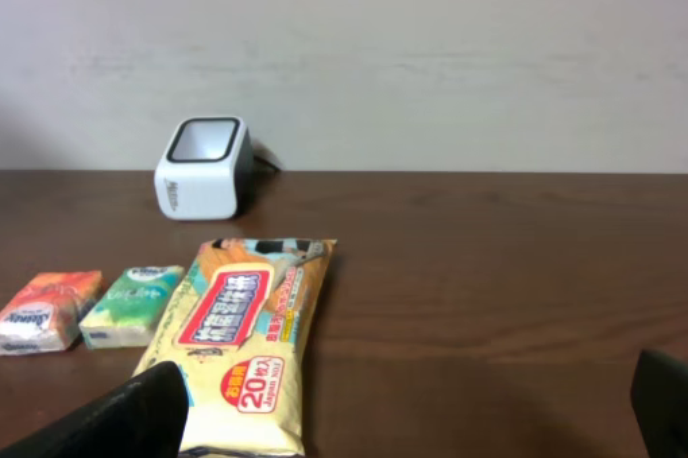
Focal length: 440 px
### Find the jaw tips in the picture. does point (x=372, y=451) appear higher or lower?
Lower

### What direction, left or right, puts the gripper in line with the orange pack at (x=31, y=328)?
Left

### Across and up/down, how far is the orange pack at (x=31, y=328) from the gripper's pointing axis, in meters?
Left: 0.265 meters, then down: 0.116 meters

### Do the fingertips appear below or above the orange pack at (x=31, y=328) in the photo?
Below

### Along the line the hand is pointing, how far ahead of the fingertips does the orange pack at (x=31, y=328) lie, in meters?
Roughly 0.181 meters

